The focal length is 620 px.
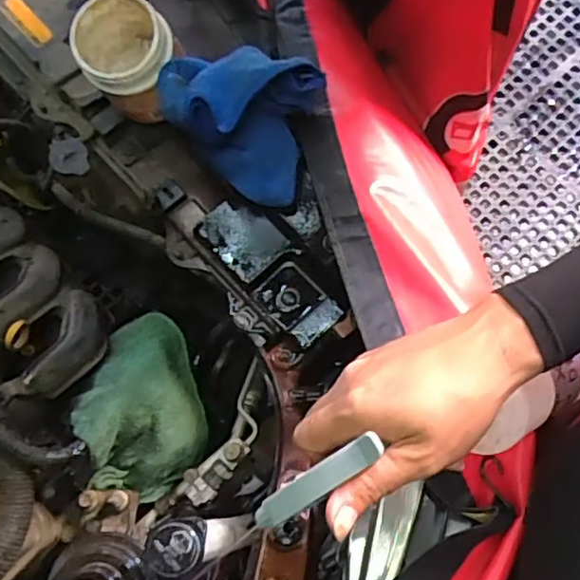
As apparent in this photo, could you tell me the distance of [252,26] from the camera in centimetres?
71.8

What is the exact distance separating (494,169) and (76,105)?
1000 millimetres

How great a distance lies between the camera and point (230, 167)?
0.652m

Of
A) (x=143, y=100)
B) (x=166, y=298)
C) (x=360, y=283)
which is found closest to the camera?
(x=360, y=283)

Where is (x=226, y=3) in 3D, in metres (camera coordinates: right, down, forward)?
(-0.065, -0.305, 0.716)

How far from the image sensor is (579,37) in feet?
4.954

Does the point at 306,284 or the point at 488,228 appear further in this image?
the point at 488,228

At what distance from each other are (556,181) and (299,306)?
1007 mm

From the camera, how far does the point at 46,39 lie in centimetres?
77.0

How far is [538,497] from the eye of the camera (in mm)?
412

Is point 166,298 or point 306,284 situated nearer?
point 306,284

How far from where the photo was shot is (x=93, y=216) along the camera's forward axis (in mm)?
733

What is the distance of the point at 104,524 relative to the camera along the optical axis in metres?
0.666

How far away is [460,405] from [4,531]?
44.9cm

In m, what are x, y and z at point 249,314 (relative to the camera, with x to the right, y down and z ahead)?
(-0.042, 0.029, 0.679)

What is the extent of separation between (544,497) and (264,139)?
1.416ft

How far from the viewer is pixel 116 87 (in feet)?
2.139

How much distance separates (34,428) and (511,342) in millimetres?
535

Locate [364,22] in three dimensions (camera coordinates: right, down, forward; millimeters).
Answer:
(92, -320, 783)

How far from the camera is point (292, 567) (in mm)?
500

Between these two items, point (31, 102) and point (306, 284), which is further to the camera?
point (31, 102)

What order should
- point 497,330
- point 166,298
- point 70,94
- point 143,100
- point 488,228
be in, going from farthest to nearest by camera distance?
point 488,228
point 166,298
point 70,94
point 143,100
point 497,330

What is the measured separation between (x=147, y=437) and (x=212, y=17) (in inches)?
18.43
